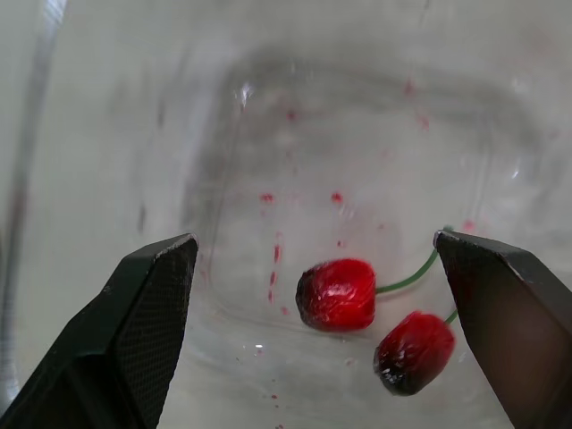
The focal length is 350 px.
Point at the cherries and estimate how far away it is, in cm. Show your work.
Location: (358, 308)
Opposite edges: (296, 295), (374, 295)
Size in the image = 374 - 296 = 78 px
True size ~ 2.8 cm
Depth = focal length * true size / size in the image = 350 * 2.8 / 78 = 12.6 cm
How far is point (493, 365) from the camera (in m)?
0.074
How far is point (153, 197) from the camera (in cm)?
14.0
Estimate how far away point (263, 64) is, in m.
0.134
